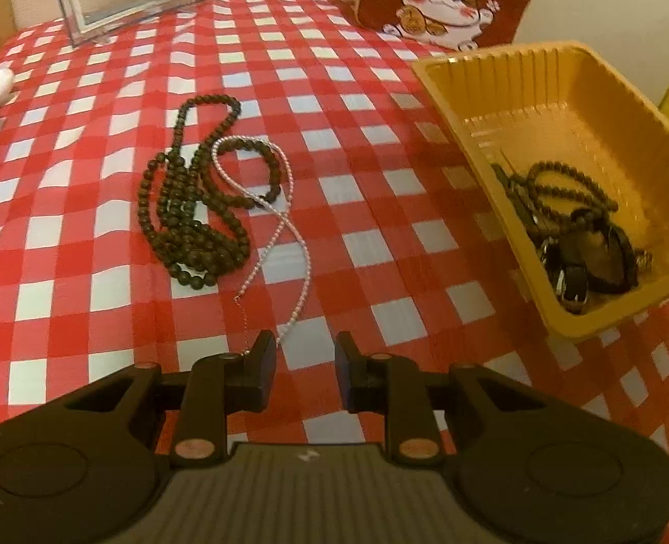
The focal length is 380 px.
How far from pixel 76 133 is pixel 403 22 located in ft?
1.385

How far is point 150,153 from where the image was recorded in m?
0.255

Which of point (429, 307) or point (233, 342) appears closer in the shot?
point (233, 342)

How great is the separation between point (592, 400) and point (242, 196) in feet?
0.899

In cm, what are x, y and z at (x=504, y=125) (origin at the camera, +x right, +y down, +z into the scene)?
(16.9, -13.9, 32.8)

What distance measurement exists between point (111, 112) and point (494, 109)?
36.4 cm

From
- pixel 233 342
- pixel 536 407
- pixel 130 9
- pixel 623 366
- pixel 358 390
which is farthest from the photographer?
pixel 130 9

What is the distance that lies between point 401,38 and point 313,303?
0.418m

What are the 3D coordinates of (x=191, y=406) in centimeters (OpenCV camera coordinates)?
(-3.0, 2.9, 7.3)

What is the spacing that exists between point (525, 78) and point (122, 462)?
1.338ft

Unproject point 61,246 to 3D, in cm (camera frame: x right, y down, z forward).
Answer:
(-17.7, -1.4, 20.3)

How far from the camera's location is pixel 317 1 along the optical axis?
1.598 ft

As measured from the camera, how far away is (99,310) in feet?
0.612

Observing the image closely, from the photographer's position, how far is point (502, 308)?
231mm

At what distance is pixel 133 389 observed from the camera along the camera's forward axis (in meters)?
0.076

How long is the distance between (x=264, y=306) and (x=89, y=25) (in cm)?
43.6

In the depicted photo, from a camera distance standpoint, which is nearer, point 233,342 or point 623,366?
point 233,342

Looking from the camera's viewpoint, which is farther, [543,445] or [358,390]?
[358,390]

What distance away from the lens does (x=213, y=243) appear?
8.78 inches

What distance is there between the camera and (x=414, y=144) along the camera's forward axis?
0.309m

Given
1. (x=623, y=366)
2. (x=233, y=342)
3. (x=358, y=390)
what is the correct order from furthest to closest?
(x=623, y=366) → (x=233, y=342) → (x=358, y=390)

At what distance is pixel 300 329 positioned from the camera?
0.205 metres

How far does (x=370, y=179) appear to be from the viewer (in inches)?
11.01
